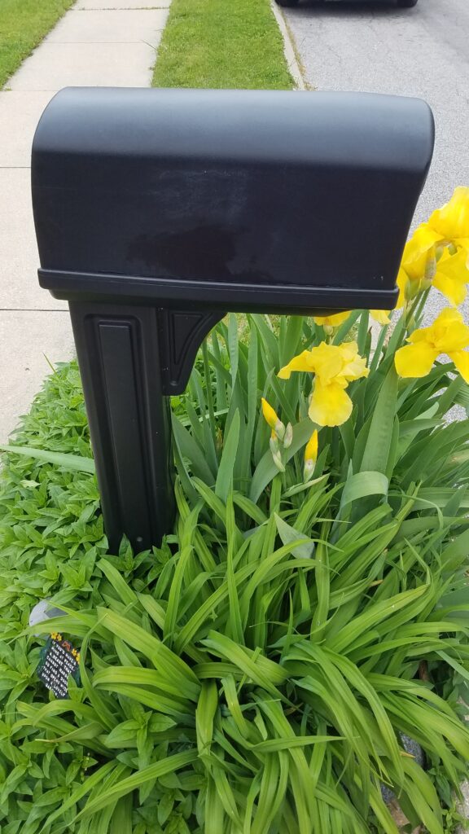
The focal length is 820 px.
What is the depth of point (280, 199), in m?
1.000
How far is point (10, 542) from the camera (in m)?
1.582
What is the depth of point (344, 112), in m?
1.002
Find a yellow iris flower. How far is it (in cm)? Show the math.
Position in the image: (329, 379)
Opposite edges: (328, 424), (330, 344)
Size in pixels = √((330 - 328)² + (424 - 344)²) = 80 px
True size ≈ 11.5 cm
Depth = focal length × true size / size in pixels = 820 × 11.5 / 80 = 117.9 cm
